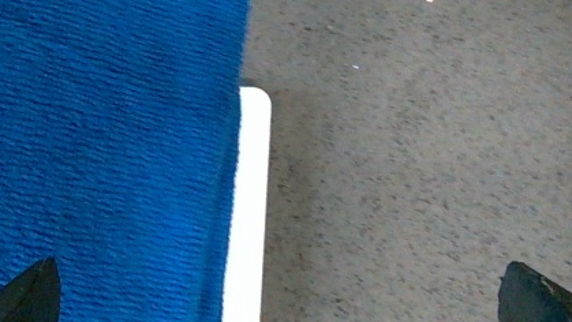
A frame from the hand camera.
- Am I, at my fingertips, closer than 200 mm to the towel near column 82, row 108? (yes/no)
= Yes
